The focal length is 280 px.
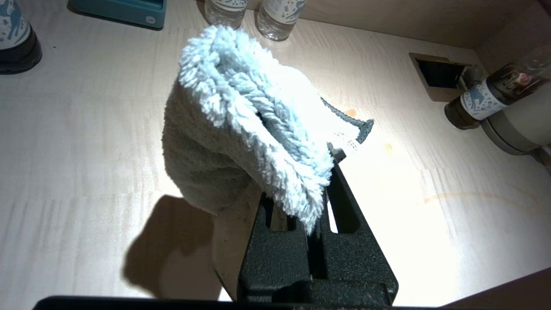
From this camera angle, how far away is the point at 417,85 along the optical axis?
23.56 inches

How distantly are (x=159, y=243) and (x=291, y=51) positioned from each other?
1.250 ft

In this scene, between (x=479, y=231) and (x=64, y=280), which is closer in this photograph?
(x=64, y=280)

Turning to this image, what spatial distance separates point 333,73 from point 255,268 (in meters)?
0.494

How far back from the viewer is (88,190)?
29.7 centimetres

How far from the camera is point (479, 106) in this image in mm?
531

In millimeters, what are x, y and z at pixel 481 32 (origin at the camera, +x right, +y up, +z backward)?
(522, 320, -703)

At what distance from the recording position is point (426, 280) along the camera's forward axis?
1.322ft

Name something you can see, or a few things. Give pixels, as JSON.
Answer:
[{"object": "cloth", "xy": [241, 129]}]

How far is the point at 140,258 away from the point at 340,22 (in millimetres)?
556

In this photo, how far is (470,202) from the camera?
0.507m

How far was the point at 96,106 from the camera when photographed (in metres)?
0.338

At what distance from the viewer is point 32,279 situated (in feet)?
0.824

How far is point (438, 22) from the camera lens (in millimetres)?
639

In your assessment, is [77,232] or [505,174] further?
[505,174]

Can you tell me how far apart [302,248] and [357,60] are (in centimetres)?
54.9

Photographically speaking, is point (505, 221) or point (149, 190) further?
point (505, 221)

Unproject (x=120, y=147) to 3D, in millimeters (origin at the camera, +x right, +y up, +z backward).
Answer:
(-182, 13, -327)
